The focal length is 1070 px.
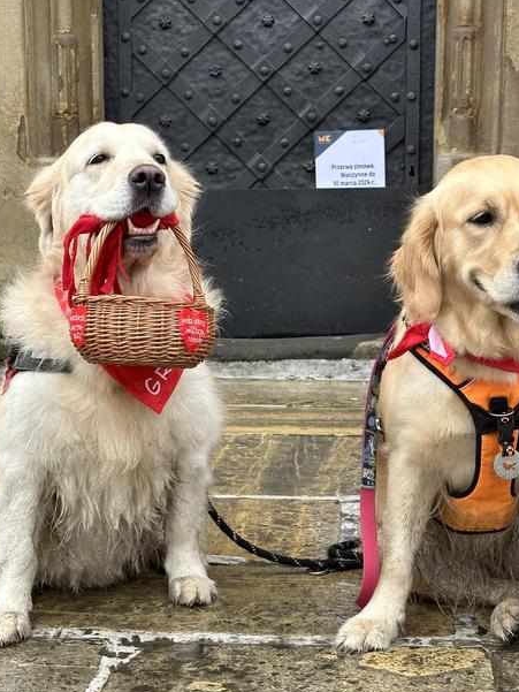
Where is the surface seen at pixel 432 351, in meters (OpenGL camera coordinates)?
(0.43, -0.01, -2.71)

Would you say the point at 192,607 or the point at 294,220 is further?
the point at 294,220

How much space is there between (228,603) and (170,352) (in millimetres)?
801

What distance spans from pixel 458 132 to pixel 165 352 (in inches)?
160

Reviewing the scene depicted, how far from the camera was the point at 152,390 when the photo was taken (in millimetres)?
2846

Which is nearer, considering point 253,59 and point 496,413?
point 496,413

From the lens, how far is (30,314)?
2968mm

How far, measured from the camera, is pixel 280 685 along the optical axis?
244 cm

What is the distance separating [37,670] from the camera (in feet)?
8.31

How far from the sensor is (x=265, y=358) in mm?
6439

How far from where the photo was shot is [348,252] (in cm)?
659

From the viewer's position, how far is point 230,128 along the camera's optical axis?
6.51 metres

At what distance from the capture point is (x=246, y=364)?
642 cm

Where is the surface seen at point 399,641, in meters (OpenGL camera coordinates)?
(0.35, -0.74, -2.69)

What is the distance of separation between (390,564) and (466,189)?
0.96 metres

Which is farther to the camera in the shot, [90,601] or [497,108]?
[497,108]

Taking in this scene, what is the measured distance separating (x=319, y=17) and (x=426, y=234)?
158 inches

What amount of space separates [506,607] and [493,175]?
3.57ft

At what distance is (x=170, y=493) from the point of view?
9.96 feet

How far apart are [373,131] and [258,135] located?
0.69 metres

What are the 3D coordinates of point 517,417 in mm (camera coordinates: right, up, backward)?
(628, -174, -2626)
